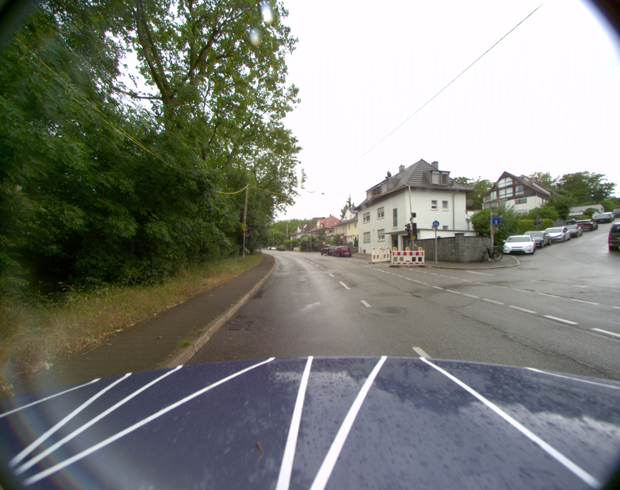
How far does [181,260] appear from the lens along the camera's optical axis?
8981 millimetres

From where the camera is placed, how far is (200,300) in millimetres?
6396

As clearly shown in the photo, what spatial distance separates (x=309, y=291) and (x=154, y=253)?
5.25 meters

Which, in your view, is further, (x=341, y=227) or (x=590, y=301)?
(x=341, y=227)

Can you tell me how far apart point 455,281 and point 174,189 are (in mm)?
10902

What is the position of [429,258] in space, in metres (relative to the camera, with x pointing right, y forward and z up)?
(9.42, 17.37, -0.91)

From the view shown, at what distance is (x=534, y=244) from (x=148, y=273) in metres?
25.0

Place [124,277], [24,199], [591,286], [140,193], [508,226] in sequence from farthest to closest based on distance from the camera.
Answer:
[508,226], [591,286], [124,277], [140,193], [24,199]

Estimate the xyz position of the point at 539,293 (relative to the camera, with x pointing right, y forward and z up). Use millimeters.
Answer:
(7008, 6698, -1420)

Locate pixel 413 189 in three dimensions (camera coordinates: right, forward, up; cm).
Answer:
(1124, 2399, 633)

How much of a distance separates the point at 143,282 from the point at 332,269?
34.9ft

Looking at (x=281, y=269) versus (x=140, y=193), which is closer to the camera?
(x=140, y=193)

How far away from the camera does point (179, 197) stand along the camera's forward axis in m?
6.17

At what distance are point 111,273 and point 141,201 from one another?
211 centimetres

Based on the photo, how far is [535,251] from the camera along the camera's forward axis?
61.4 feet

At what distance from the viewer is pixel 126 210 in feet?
18.7

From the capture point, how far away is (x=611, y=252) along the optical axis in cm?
1547

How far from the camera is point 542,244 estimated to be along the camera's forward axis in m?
20.3

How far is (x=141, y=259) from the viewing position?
22.6ft

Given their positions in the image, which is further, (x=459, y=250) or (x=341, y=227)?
(x=341, y=227)

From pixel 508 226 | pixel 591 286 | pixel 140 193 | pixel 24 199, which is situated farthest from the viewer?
pixel 508 226

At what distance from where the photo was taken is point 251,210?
1691 cm

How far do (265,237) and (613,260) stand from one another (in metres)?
27.9
